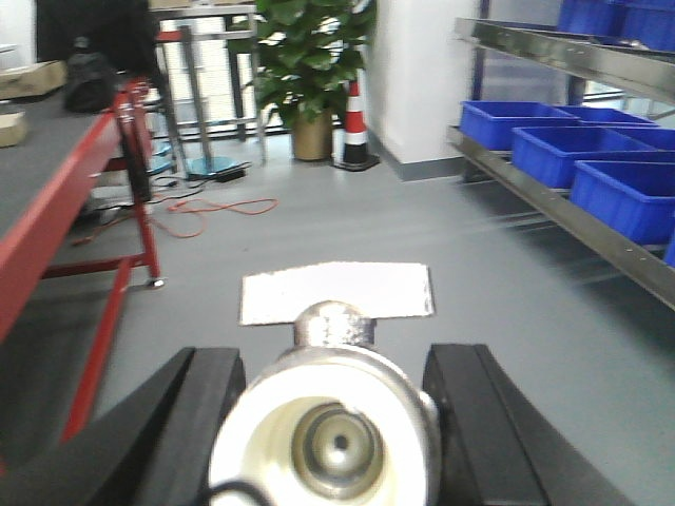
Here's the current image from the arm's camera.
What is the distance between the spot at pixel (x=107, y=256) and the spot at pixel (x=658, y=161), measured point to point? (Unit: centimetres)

231.0 cm.

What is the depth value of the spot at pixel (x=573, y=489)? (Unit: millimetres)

74 mm.

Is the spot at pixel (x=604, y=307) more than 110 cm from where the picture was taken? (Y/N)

Y.

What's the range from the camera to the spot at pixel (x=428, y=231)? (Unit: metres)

2.415 m.

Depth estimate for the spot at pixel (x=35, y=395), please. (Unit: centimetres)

159.3 cm.

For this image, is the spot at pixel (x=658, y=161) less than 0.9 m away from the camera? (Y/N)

N.

